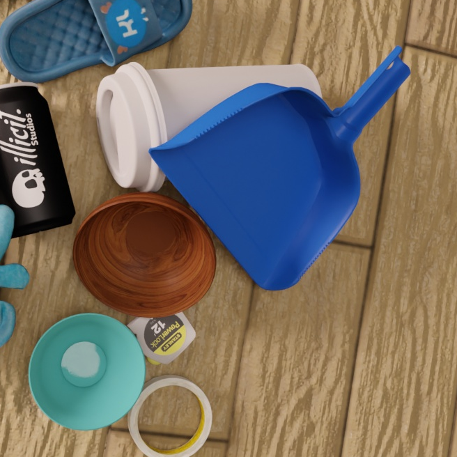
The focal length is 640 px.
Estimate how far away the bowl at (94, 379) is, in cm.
68.4
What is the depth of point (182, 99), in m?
0.61
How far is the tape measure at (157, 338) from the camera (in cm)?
71.5
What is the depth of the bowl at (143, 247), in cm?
67.7
